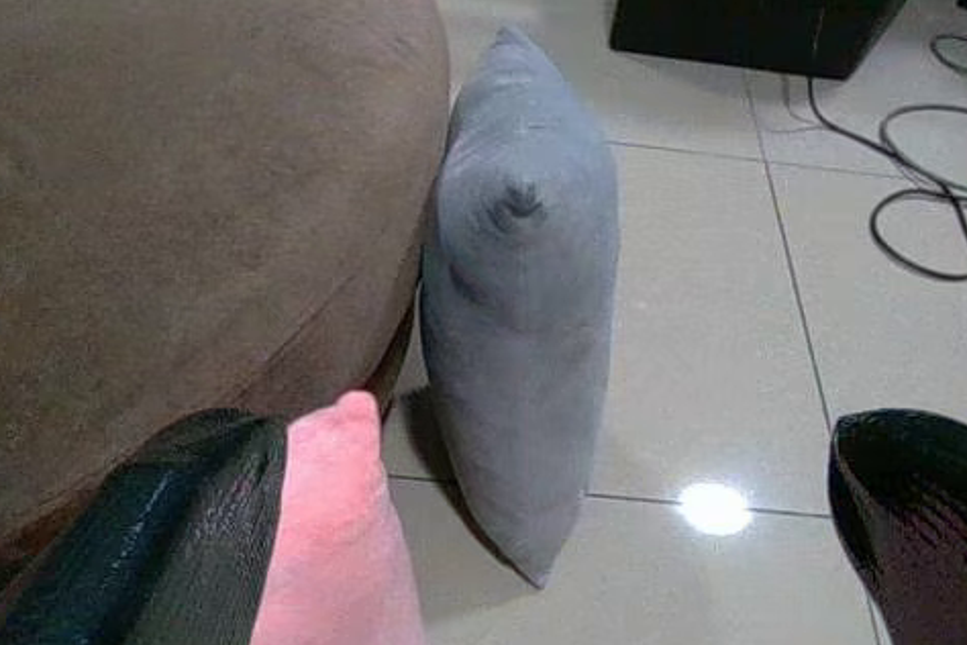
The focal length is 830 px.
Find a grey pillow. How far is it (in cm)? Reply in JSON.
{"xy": [519, 292], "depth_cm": 53.9}
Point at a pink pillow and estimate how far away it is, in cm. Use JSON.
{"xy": [323, 639], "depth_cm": 40.8}
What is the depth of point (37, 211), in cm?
41.5
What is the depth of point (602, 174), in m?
0.56
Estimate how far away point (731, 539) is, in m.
0.79
